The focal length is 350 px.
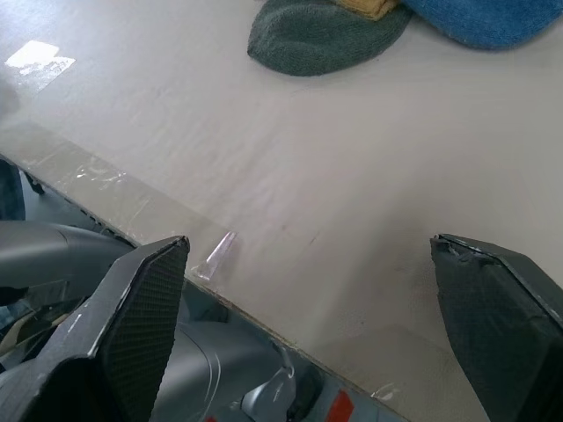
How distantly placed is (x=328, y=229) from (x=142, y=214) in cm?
7.7

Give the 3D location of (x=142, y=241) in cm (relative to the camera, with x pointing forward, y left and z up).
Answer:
(13.5, 5.2, -1.2)

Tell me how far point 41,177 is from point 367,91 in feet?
0.523

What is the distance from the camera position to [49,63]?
231mm

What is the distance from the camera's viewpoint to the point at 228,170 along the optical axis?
144 mm

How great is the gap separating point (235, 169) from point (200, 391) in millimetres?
265

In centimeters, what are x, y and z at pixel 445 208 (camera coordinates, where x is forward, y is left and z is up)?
(11.5, -5.6, 0.1)

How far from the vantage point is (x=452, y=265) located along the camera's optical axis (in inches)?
3.40

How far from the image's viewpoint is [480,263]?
7.5 centimetres

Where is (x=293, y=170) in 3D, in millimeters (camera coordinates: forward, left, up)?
(136, -6, 16)

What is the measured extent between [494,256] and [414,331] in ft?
0.116

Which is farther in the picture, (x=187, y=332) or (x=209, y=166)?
(x=187, y=332)

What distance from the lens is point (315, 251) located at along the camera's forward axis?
0.386 ft

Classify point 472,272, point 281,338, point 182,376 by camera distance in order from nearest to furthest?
point 472,272
point 281,338
point 182,376

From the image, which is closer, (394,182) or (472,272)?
(472,272)

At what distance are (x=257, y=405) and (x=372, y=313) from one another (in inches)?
16.02

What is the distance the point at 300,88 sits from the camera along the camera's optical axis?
15.9 centimetres

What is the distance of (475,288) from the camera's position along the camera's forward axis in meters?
0.077

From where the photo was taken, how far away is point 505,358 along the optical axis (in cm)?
6.6

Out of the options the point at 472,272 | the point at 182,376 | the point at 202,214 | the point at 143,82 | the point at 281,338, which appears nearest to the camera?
the point at 472,272

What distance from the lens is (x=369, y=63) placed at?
0.154m

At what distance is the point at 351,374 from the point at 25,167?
18.3 cm

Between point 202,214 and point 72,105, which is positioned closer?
point 202,214
